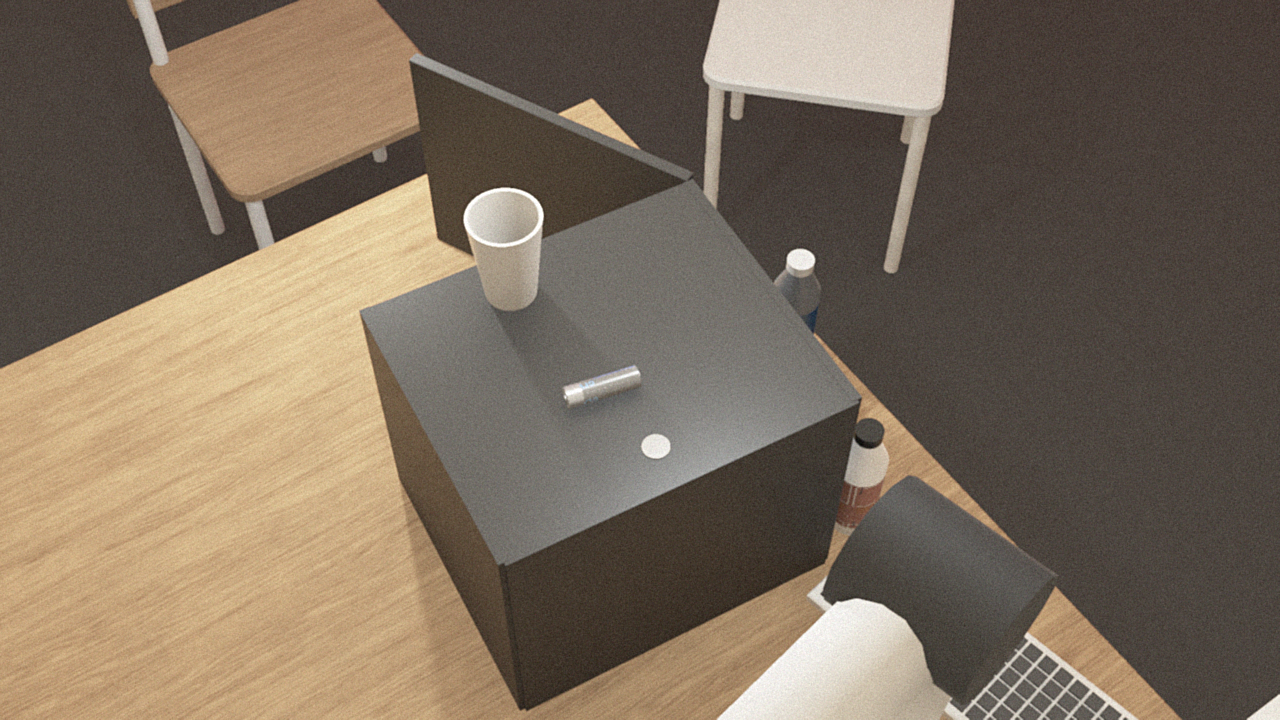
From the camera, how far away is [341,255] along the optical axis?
184.0 cm

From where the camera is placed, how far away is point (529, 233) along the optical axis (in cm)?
138.0

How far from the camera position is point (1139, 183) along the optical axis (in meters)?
3.14

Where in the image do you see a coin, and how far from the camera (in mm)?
[655,446], 1306 mm

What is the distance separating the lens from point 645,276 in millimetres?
1428

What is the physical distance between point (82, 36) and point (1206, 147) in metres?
2.57

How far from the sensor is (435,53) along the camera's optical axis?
3.38m

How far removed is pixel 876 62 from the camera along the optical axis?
2686 mm

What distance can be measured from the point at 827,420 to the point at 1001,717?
374mm

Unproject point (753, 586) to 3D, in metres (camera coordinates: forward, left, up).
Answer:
(1.526, -0.118, -0.236)

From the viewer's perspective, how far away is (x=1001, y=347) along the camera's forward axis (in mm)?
2869

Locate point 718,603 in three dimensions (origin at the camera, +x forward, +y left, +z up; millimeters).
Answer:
(1513, -81, -252)

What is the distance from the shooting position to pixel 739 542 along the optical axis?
143.0 cm

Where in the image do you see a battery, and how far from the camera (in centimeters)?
(602, 387), 132.4 centimeters

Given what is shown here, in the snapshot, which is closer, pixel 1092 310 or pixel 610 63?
pixel 1092 310

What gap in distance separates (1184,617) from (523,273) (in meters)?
1.65

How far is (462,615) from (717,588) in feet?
0.90

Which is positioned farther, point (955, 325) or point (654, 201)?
point (955, 325)

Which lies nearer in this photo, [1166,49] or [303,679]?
[303,679]
